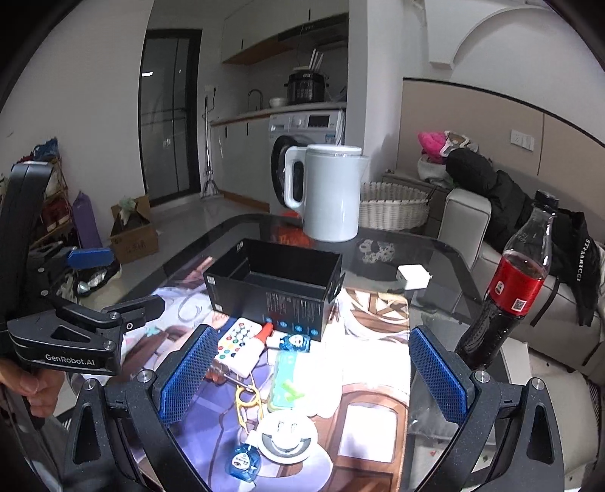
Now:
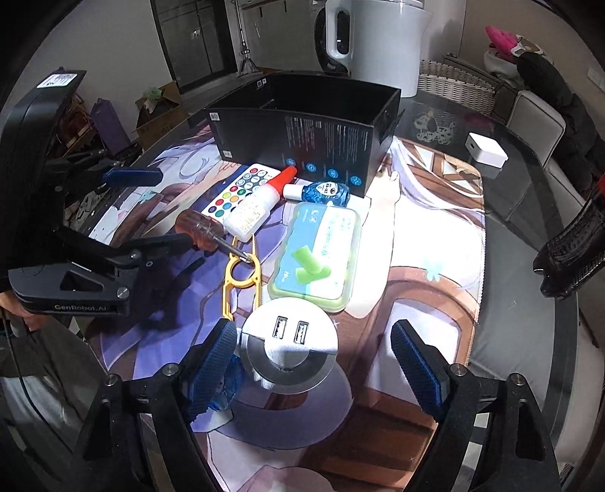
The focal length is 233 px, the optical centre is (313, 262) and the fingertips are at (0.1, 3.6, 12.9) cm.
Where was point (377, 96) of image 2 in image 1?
[325, 261]
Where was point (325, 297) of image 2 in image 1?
[304, 408]
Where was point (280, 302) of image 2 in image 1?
[277, 413]
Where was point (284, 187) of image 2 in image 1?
[267, 339]
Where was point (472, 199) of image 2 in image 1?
[399, 324]
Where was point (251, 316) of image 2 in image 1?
[259, 424]
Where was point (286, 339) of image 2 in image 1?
[285, 433]
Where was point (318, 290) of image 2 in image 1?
[299, 404]
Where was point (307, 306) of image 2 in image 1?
[295, 414]
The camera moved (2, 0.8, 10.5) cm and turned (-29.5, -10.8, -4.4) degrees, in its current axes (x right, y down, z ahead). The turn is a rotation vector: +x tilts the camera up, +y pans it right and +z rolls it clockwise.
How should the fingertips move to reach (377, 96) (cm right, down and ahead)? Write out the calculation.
Same point in image 1: (325, 261)
Lens distortion: too large to triangulate
Depth ≈ 20.2 cm
Right of the camera ≈ 7.1 cm
Down from the camera ≈ -18.3 cm
Offset = (right, down, depth) - fingertips = (7.1, -18.3, 20.2) - (0.1, 3.6, 12.9) = (7.0, -21.9, 7.3) cm
Between the fingers? no
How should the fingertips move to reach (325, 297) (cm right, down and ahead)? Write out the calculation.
Same point in image 1: (304, 408)
Lens distortion: too large to triangulate
Depth ≈ 14.0 cm
Right of the camera = (x - centre x) * depth / focal length = (325 - 313) * 14.0 / 233 = 0.7 cm
Down from the camera = (y - centre y) * depth / focal length = (297 - 262) * 14.0 / 233 = 2.1 cm
Offset = (right, down, depth) - fingertips = (0.7, 2.1, 14.0) - (0.1, 3.6, 12.9) = (0.6, -1.5, 1.1) cm
Between the fingers? maybe
